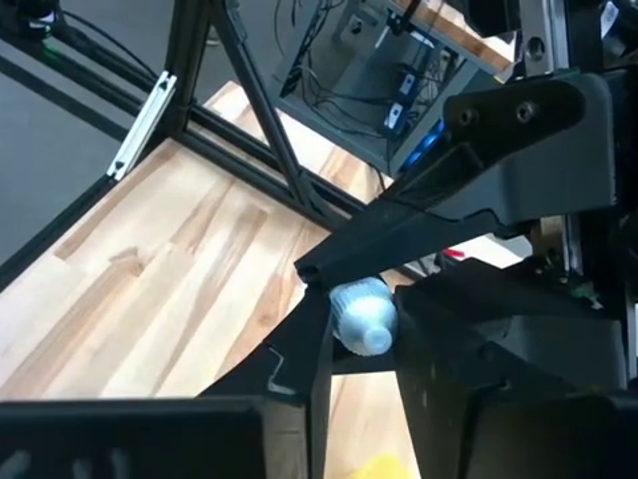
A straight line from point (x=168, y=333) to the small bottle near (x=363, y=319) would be 433 millimetres long.
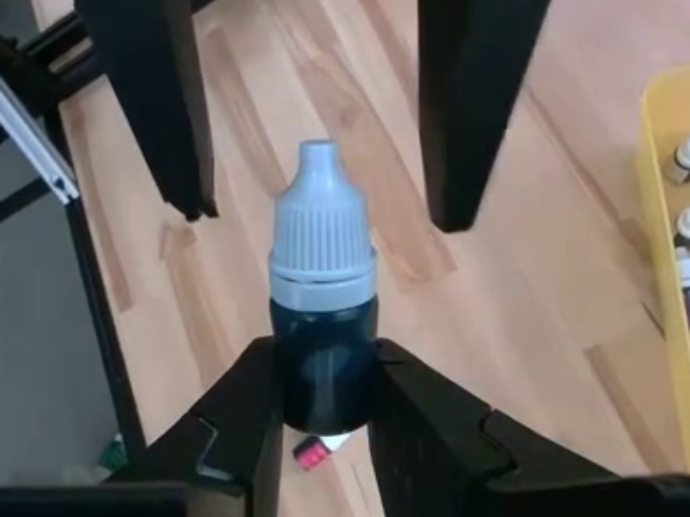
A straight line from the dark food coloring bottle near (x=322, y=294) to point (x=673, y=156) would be 364 millimetres long.
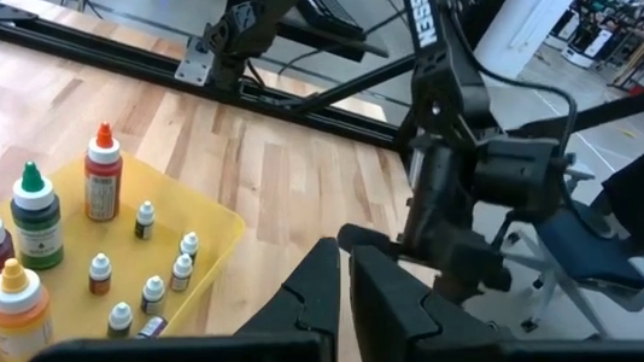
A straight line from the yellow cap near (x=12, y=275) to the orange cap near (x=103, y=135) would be 164 millimetres long.
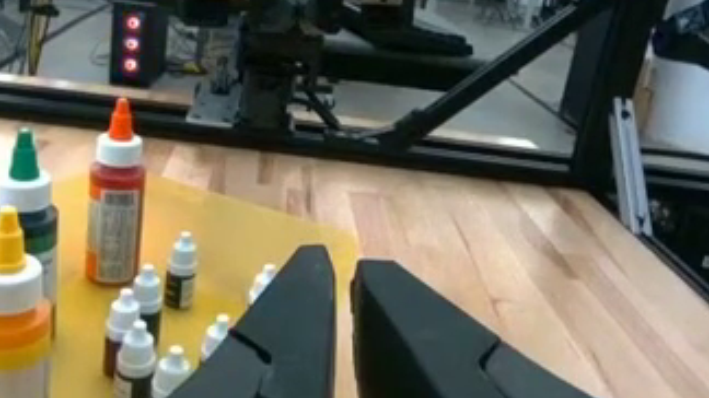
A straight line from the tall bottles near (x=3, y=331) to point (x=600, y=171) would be 649 millimetres long.
